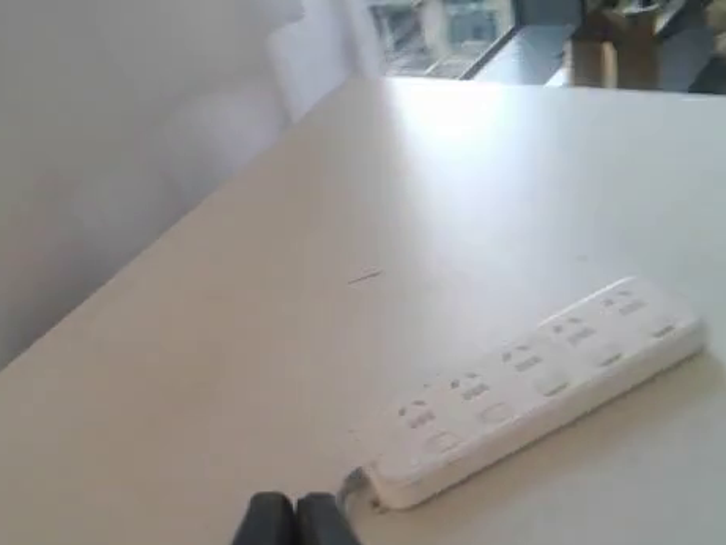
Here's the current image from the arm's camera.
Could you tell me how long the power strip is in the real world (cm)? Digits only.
23.2

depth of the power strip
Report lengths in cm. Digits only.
48.9

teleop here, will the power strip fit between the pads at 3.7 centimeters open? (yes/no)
no

